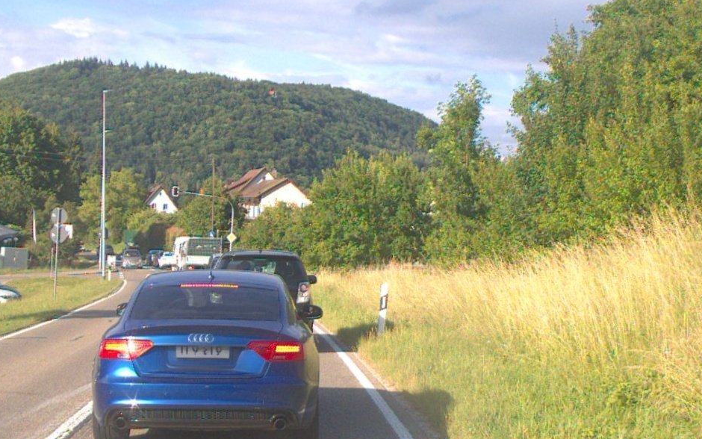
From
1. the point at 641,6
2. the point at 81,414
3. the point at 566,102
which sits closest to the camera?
the point at 81,414

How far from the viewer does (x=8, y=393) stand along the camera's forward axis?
13.1 m

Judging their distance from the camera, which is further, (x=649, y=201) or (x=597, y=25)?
(x=597, y=25)

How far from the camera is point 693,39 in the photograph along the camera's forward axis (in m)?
30.7

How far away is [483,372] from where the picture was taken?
1363 cm

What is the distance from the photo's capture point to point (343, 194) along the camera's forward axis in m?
61.6

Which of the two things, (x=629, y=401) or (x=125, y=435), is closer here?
(x=125, y=435)

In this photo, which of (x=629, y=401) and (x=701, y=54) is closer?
(x=629, y=401)

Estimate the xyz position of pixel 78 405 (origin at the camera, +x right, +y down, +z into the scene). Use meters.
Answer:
(-2.80, 1.82, 12.32)

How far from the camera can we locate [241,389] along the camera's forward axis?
28.6 feet

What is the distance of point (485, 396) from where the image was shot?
11.6 meters

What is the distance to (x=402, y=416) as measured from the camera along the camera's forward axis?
11857 mm

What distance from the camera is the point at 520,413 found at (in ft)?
35.2

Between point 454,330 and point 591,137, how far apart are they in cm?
866

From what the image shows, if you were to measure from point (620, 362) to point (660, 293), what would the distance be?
291cm

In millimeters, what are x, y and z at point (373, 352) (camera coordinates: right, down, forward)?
(354, 1959, 18503)

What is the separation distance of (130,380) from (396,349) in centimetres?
926

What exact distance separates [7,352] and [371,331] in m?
6.67

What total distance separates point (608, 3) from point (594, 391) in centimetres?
2523

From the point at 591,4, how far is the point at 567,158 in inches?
414

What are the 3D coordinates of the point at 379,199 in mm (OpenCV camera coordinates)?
(1480, -969, 62364)

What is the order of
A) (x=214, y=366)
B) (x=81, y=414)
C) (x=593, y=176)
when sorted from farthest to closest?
(x=593, y=176)
(x=81, y=414)
(x=214, y=366)

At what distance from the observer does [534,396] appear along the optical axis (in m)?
11.7
